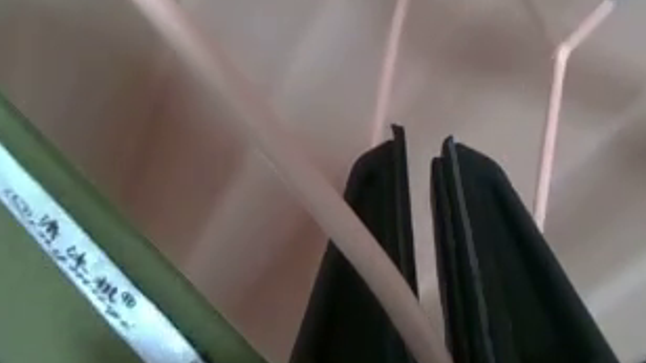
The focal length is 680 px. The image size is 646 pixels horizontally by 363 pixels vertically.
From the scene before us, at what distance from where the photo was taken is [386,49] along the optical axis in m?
0.542

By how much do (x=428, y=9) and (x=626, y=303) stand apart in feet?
1.687

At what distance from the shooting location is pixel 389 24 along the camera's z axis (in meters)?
0.528

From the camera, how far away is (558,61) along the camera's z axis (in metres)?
0.527

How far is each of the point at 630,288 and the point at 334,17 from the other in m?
0.522

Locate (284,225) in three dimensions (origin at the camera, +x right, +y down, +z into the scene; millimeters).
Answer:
(-39, 47, 728)

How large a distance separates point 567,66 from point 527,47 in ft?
0.126

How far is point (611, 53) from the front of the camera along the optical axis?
519 mm

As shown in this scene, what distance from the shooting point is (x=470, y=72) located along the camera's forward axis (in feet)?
1.802

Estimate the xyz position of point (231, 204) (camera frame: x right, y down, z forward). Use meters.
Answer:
(-0.092, 0.024, 0.712)

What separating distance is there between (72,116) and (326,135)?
23.0 cm

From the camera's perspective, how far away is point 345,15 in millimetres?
525

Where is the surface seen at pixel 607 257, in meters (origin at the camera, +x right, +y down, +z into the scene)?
(0.321, 0.085, 0.744)

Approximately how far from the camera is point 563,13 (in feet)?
1.638

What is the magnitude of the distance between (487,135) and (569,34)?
0.119 m

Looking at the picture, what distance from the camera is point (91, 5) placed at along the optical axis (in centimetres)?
55.6

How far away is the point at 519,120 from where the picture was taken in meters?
0.583
